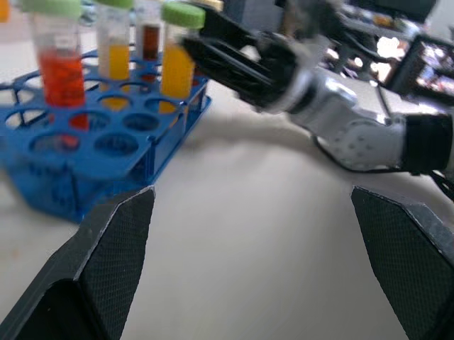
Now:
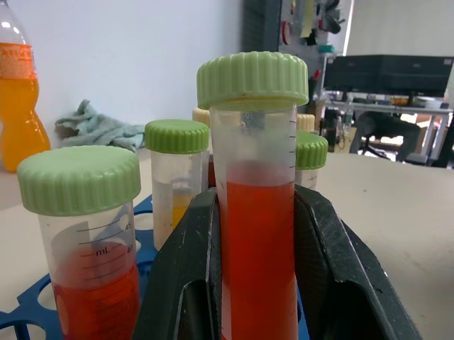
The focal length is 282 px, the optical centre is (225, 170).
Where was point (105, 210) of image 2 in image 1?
[61, 18]
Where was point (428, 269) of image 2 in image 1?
[288, 127]
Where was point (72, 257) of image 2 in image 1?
[45, 43]
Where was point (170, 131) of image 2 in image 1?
out of view
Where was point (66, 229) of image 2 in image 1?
[41, 25]
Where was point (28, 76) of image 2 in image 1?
out of view
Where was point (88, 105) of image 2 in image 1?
out of view
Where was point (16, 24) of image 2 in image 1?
out of view
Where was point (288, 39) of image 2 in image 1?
out of view
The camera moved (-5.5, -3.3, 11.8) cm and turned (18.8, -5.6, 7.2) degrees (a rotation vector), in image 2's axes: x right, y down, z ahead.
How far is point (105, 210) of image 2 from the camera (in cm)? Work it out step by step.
Match in image 1: (61, 18)
Lens distortion: small
Corrected for the turn = (61, 18) rotated by (-18.8, 5.6, -7.2) degrees = (100, 143)
Parallax in y = 143 - 210 = -67 px
Pixels from centre = 143 - 170 = -27 px
Depth = (focal length * move down - pixels from centre * move ahead) / parallax = (282 * (-3.3) - (-27) * 11.8) / (-67) = (-930.6 - (-318.6)) / (-67) = -612 / (-67) = 9.1 cm
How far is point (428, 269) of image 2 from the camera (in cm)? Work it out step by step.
Match in image 1: (288, 127)
Lens distortion: small
Corrected for the turn = (288, 127) rotated by (-18.8, 5.6, -7.2) degrees = (318, 211)
Parallax in x = 318 - 428 = -110 px
Pixels from centre = 318 - 225 = 93 px
Depth = (focal length * move right - pixels from centre * move ahead) / parallax = (282 * (-5.5) - 93 * 11.8) / (-110) = (-1551 - 1097.4) / (-110) = -2648.4 / (-110) = 24.1 cm
